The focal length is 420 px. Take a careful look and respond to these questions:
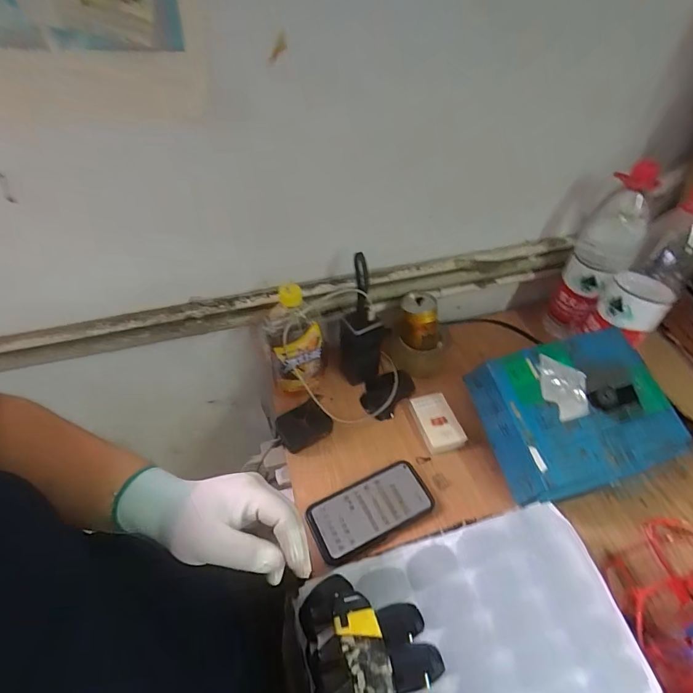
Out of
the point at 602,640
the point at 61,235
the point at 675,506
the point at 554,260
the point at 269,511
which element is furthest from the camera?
the point at 554,260

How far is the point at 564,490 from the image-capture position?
50.9 centimetres

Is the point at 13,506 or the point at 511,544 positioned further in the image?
the point at 511,544

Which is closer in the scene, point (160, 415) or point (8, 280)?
point (8, 280)

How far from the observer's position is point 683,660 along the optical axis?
1.419 feet

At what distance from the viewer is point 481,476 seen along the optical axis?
0.60m

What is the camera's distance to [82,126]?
40.0cm

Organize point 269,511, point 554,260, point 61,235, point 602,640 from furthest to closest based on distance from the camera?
1. point 554,260
2. point 61,235
3. point 602,640
4. point 269,511

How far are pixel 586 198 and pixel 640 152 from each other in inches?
3.89

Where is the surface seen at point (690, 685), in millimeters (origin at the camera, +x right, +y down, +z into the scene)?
(343, 337, 414)

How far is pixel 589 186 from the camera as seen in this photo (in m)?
0.73

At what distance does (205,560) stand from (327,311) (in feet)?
1.42

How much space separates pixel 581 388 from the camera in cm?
57.1

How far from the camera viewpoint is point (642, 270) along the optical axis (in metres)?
0.64

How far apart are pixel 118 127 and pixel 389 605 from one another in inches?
20.79

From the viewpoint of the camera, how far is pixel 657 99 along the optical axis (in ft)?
2.04

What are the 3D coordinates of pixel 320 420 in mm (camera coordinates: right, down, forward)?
(-39, 112, 635)

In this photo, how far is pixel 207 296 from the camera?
0.62m

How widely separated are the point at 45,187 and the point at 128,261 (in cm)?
11.5

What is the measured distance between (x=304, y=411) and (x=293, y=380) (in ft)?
0.17

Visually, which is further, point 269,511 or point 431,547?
point 431,547

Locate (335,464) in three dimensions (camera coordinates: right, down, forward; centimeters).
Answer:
(-1.6, 17.6, 62.3)

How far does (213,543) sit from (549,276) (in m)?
0.74
